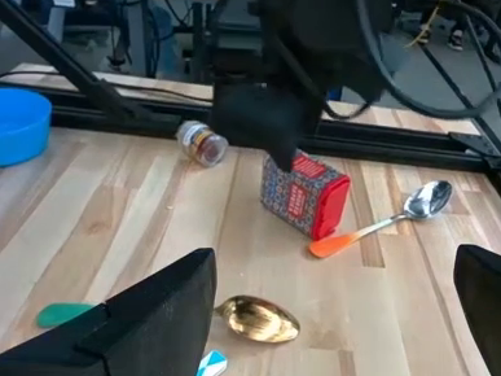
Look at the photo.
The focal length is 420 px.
How far ahead of your fingertips is the orange-handled spoon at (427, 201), counting only the way the gripper faces? No need to be exact.
Answer:
358 mm forward.
Please say if the orange-handled spoon is on the left or right of the tool.
Answer:
The orange-handled spoon? right.
